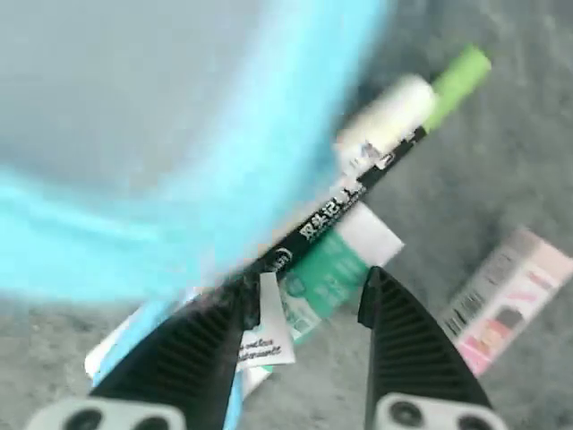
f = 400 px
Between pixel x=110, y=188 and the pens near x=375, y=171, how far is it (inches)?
I get 3.3 in.

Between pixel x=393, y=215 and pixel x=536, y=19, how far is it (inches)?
I get 2.8 in.

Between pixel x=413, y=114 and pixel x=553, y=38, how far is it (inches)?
I get 1.9 in.

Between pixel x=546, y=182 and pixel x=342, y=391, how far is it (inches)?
I get 4.1 in.

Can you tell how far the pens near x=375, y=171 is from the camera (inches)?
It's 4.9 in away.

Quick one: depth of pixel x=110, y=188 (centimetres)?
13.0 cm from the camera.

